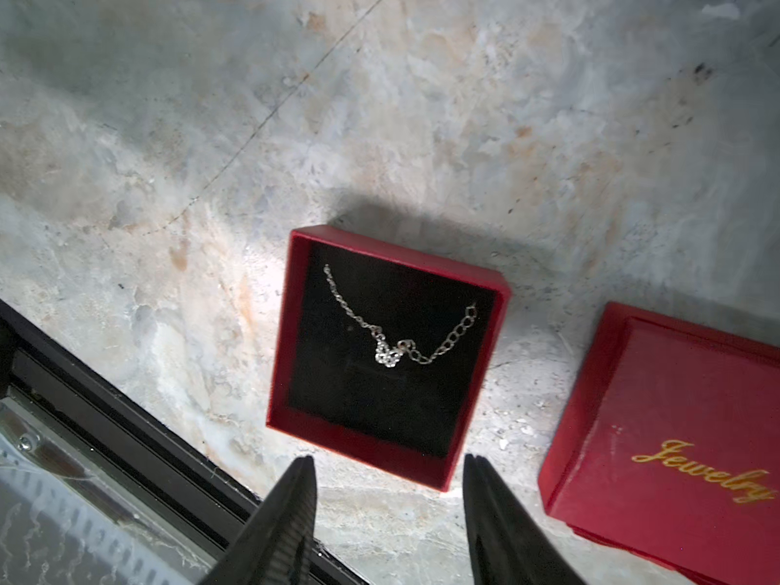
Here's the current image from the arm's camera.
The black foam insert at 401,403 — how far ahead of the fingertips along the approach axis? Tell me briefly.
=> Roughly 5.6 centimeters ahead of the tips.
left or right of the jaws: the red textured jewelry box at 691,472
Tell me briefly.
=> My answer: right.
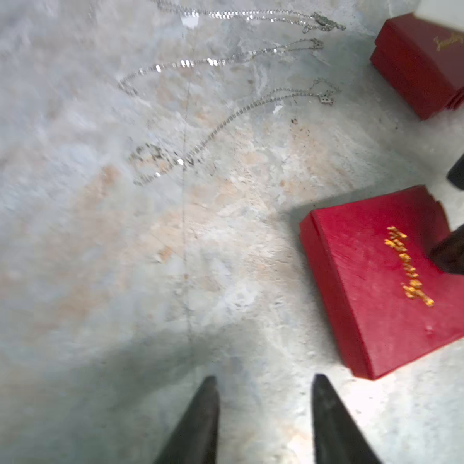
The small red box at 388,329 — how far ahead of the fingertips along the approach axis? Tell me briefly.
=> Roughly 3.5 centimeters ahead of the tips.
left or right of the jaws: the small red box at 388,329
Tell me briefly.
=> My answer: right.
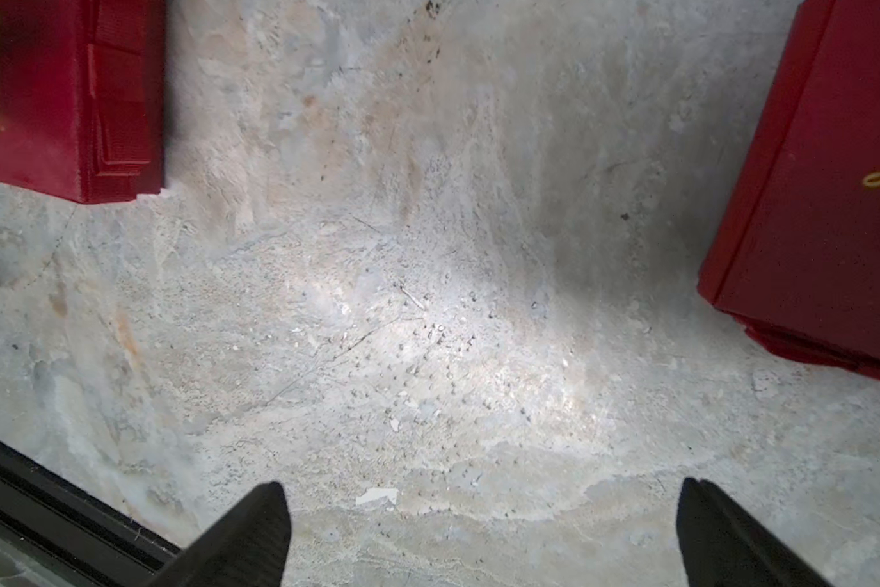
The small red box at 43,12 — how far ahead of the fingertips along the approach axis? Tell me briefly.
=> Roughly 10.2 centimeters ahead of the tips.
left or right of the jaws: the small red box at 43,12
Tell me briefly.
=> My answer: left.
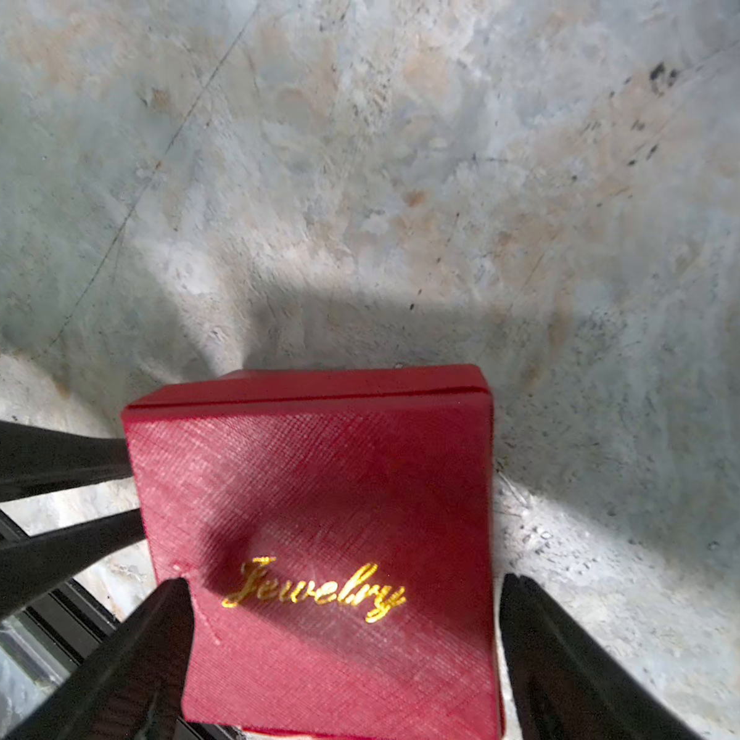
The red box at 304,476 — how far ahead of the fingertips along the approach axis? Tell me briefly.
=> Roughly 0.7 centimeters ahead of the tips.
